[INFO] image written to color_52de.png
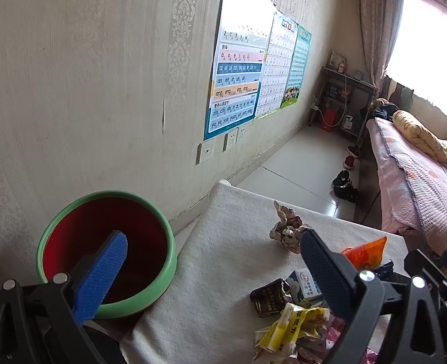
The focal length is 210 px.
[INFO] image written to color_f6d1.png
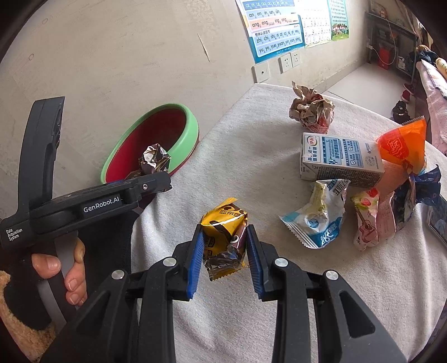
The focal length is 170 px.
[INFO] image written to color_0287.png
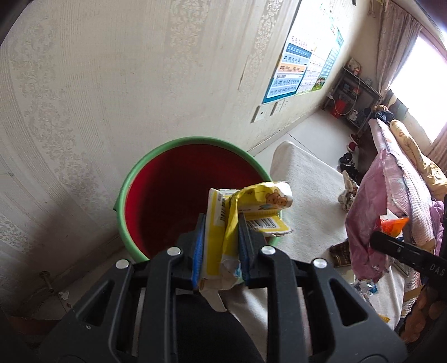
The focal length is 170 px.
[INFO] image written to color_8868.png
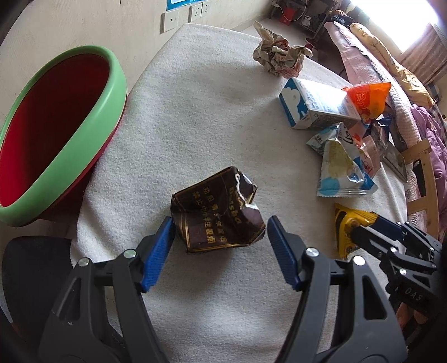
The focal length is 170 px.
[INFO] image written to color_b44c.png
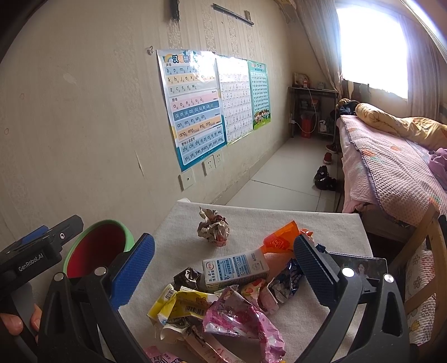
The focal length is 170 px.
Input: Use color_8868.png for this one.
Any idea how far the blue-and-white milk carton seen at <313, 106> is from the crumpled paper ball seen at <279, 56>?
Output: roughly 8.4 cm
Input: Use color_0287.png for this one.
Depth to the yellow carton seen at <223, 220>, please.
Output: Close to 11.3 cm.
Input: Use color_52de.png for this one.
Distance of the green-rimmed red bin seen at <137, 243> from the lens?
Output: It's roughly 42.3 cm from the lens.
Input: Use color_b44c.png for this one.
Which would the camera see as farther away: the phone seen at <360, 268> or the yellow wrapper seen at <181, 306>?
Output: It's the phone.
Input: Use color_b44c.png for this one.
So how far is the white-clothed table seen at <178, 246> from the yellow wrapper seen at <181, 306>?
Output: It comes to 18.1 cm.
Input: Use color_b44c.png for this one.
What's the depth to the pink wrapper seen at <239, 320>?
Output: It's roughly 19.2 cm from the lens.
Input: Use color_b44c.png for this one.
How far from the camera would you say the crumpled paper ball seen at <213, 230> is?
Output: Approximately 33.6 cm.
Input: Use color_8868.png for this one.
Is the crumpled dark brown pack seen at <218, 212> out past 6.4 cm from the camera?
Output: yes
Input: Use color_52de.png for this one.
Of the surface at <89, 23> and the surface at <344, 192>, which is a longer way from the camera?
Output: I'd go with the surface at <344, 192>.
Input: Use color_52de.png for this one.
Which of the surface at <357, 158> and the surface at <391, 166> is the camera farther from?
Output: The surface at <357, 158> is the more distant one.
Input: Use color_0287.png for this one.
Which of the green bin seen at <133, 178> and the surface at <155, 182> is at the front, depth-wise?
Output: the green bin seen at <133, 178>
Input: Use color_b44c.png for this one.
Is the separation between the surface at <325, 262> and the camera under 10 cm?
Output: yes
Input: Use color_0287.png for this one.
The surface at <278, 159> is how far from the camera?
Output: I'd say 42.8 cm.
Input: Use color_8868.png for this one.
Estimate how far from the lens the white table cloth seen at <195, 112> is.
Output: It's 16.1 cm away.
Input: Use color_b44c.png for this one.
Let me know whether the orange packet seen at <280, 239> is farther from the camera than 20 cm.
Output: yes
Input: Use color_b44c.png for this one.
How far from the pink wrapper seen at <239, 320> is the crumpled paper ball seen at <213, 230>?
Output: Roughly 18.5 cm in a straight line.
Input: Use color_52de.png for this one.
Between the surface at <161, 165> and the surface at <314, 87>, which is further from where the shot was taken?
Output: The surface at <314, 87>, I'd say.
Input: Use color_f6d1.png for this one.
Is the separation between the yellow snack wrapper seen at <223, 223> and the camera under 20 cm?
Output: yes
